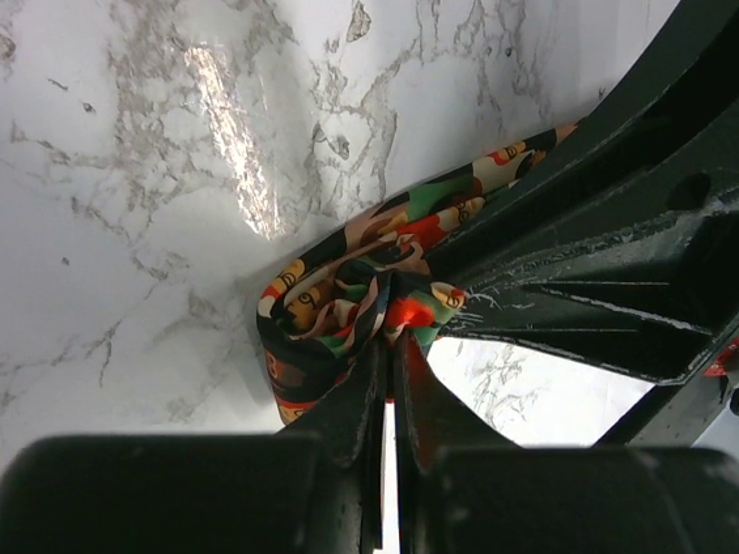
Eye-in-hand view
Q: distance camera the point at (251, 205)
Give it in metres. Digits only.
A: 0.128
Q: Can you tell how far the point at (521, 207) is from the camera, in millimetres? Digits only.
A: 139
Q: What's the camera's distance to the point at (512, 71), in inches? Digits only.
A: 6.3
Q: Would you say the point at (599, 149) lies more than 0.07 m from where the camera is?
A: Yes.
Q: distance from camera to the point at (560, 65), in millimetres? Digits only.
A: 173
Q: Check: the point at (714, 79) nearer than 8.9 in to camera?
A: Yes.
